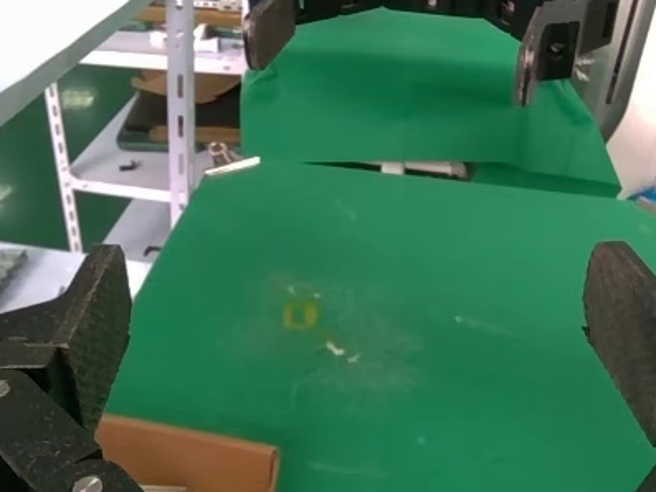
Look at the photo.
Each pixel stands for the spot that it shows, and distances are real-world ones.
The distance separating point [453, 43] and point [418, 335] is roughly 33.3 inches.
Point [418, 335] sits 26.7 inches from the camera.
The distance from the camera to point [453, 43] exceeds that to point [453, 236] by 21.8 inches.
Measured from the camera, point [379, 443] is 22.6 inches away.
